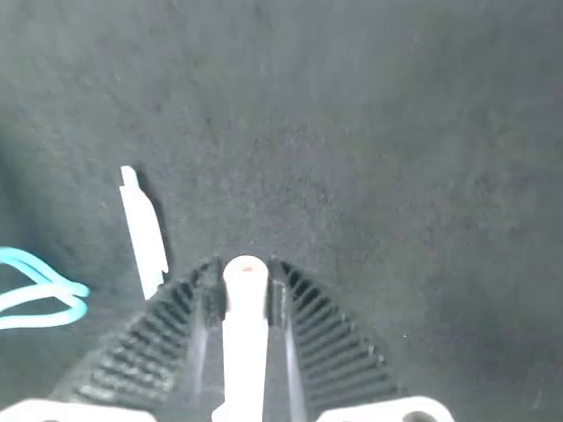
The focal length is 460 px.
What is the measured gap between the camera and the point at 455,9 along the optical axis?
0.23 m

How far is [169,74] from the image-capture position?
0.24m

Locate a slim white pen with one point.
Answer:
[245, 368]

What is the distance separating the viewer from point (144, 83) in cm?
24.6

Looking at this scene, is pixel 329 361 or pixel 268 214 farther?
pixel 268 214

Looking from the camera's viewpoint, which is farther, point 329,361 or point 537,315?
point 537,315

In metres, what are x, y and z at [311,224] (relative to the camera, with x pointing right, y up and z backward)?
(0.017, -0.007, -0.252)

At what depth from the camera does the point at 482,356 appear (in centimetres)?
25.8

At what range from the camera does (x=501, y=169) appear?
0.801ft

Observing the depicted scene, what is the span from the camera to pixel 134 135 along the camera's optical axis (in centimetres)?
25.0

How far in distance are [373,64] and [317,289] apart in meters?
0.16

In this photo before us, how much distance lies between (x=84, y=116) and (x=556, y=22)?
0.25 meters

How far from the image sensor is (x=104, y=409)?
76 mm

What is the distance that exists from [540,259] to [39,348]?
289 mm

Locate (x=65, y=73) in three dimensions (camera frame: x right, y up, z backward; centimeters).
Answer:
(-11.5, 7.3, -24.7)

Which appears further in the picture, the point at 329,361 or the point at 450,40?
the point at 450,40

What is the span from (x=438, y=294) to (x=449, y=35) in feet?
0.45

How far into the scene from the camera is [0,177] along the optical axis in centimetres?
25.7
